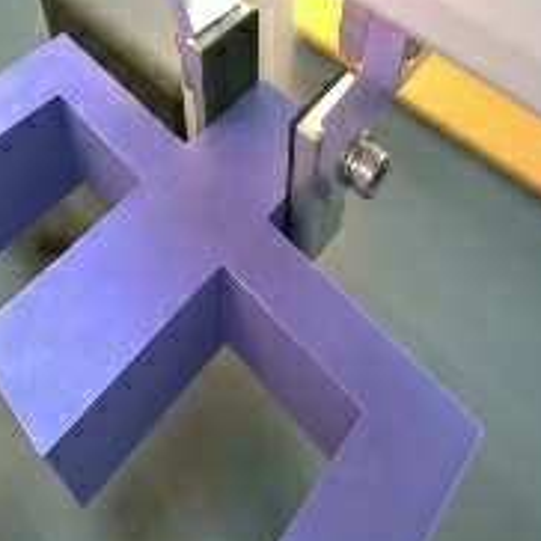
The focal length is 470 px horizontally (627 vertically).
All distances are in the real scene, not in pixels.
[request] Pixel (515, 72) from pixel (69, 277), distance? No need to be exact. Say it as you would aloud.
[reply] One hundred millimetres.
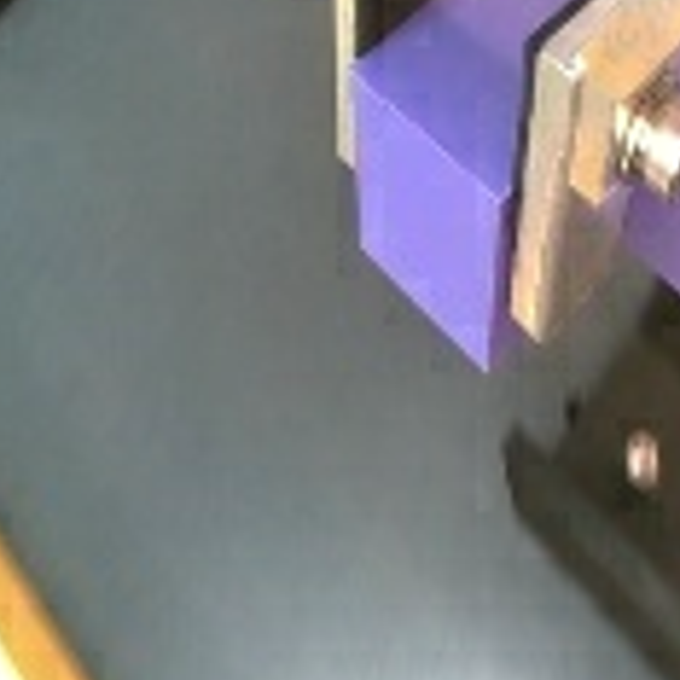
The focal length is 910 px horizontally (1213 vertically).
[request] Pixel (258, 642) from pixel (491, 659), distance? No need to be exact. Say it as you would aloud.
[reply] Seventy-three millimetres.
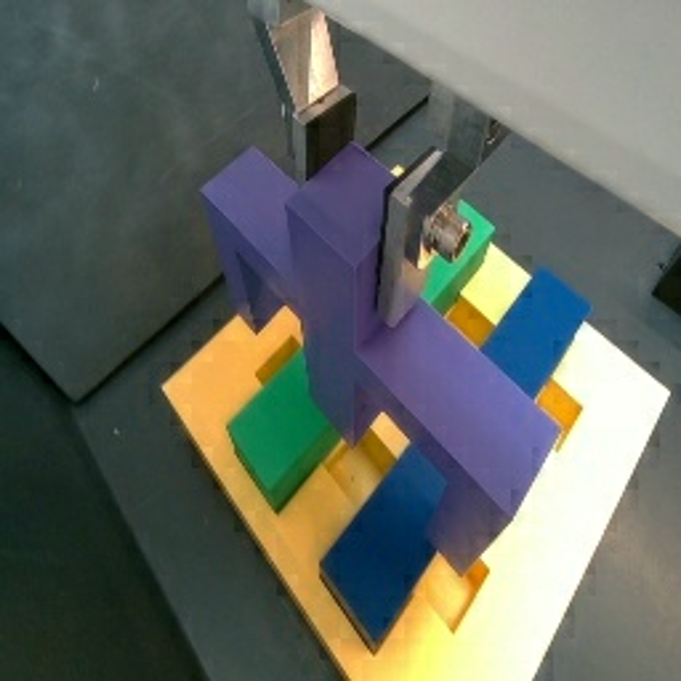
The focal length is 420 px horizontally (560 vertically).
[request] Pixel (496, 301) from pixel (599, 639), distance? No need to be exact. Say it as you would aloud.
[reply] One hundred seventy millimetres.
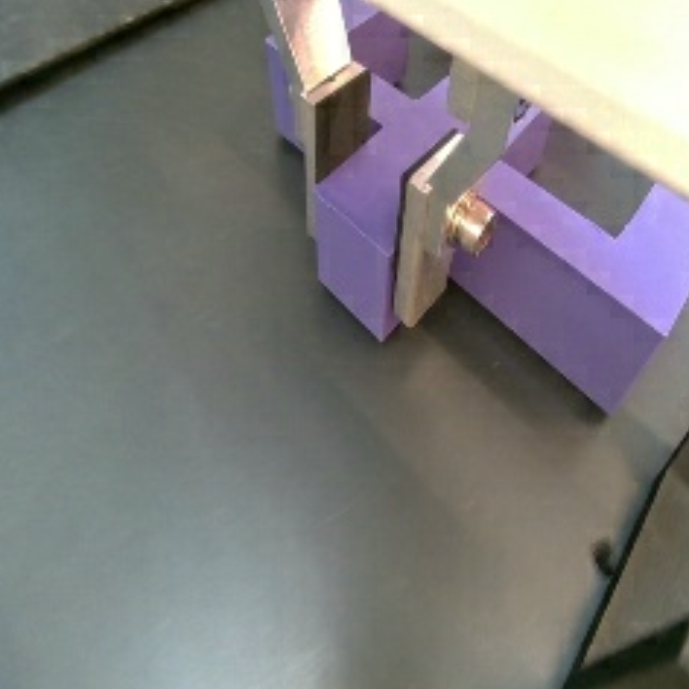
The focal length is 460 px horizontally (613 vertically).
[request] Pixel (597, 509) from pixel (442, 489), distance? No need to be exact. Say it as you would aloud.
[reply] Forty-three millimetres.
